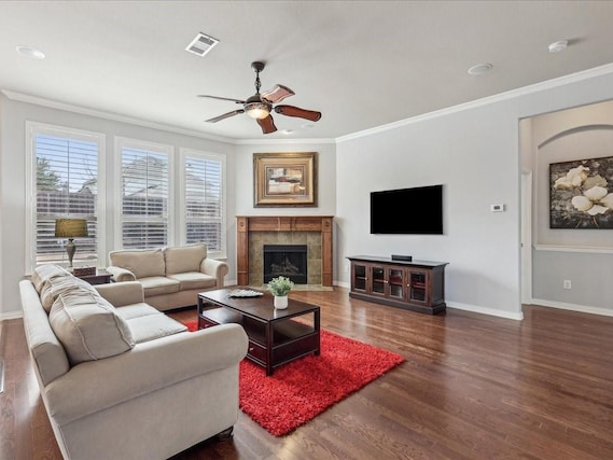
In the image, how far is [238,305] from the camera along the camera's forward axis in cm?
315

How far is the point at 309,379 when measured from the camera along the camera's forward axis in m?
2.55

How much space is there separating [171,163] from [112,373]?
4.85 m

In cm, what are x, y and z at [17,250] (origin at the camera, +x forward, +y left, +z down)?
(417, 381, 27)

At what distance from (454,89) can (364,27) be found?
1923 mm

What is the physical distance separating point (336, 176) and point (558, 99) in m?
3.51

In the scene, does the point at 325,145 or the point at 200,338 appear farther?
the point at 325,145

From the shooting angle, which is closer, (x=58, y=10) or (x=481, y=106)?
(x=58, y=10)

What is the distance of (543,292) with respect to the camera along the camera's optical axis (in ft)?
16.4

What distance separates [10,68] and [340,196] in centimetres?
503

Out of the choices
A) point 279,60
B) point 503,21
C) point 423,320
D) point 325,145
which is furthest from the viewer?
point 325,145

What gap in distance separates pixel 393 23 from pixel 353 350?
2910 millimetres

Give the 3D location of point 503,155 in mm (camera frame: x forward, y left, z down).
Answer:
(4344, -2573, -972)

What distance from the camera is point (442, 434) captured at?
6.40 feet

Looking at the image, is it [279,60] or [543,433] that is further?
[279,60]

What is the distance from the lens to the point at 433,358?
303 centimetres

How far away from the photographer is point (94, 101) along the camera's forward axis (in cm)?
441

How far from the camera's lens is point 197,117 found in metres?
5.11

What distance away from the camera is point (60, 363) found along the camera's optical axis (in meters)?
1.32

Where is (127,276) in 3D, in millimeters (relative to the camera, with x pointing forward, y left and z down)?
(3992, 2235, 578)

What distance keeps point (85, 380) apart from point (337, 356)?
2.13 metres

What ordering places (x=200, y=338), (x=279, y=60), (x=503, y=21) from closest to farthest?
(x=200, y=338) → (x=503, y=21) → (x=279, y=60)

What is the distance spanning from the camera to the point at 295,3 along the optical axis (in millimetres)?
2463
